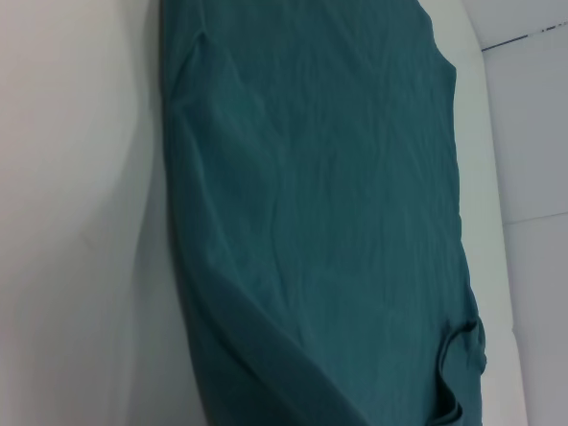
> For this image, determine the depth of the spot at (97, 253). A rough figure will do.
approximately 199 mm
> Give the depth of the spot at (484, 21) relative to the camera. A rough figure will do.
approximately 1124 mm
> Now find how far the shirt at pixel (339, 217) is from the spot at (124, 16). A rough figure will do.
approximately 196 mm
> Report the depth value at the shirt at pixel (339, 217). A rough figure will do.
approximately 385 mm
> distance camera the spot at (124, 16)
A rough figure will do.
approximately 238 mm
> Give an estimate of the distance between the spot at (224, 5) and the spot at (8, 319). A rough figure will do.
approximately 204 mm
> What's the range from the camera to the spot at (8, 319)? A rough figure will do.
approximately 165 mm
> What depth would a depth sensor at the camera report for the spot at (218, 341)? A rough figure will do.
approximately 237 mm
